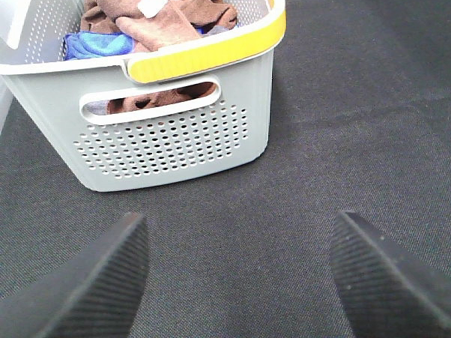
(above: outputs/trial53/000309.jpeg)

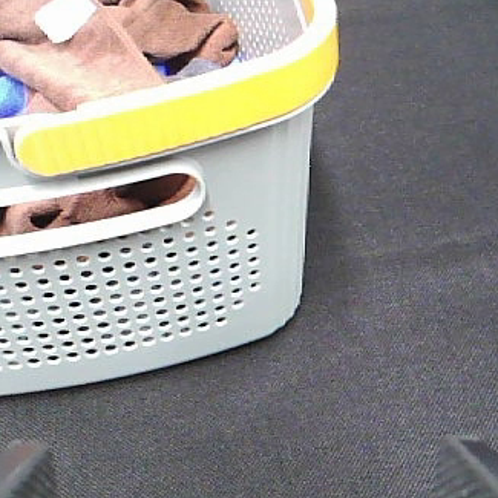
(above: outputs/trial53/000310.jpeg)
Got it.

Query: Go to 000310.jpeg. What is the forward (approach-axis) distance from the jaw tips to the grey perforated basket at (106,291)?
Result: around 23.8 cm
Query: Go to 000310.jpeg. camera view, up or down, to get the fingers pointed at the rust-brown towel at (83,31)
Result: up
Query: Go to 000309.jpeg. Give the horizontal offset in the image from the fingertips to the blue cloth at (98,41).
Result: left 17.7 cm
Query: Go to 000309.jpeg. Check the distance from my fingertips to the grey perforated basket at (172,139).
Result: around 25.1 cm
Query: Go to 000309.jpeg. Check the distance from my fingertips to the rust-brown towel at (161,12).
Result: around 40.4 cm
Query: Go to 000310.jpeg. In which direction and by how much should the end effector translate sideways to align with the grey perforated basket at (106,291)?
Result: left 6.1 cm
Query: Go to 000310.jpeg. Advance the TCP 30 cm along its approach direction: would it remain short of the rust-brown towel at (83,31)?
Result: yes
